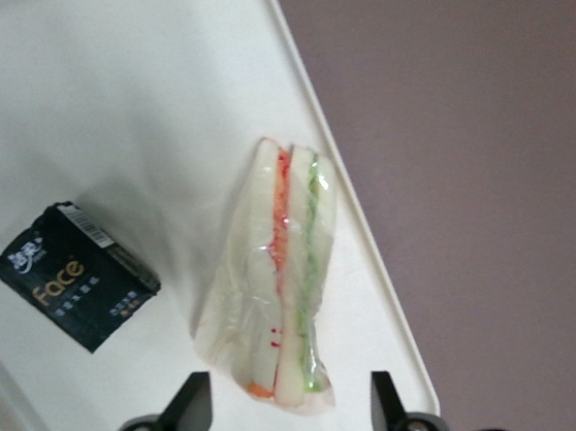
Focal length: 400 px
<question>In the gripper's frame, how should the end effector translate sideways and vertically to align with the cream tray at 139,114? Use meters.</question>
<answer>You'd move 0.097 meters to the left and 0.121 meters up.</answer>
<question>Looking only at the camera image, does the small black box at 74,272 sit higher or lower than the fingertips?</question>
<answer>In the camera image, the small black box at 74,272 appears higher than the fingertips.</answer>
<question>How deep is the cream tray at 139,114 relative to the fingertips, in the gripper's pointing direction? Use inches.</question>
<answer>Looks like 3.8 inches.</answer>
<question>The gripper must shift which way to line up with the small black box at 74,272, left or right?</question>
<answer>Left, as far as I can tell.</answer>
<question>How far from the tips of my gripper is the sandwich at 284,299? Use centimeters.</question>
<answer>Approximately 5.9 centimeters.</answer>
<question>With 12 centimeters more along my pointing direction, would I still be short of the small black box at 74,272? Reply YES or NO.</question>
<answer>NO</answer>
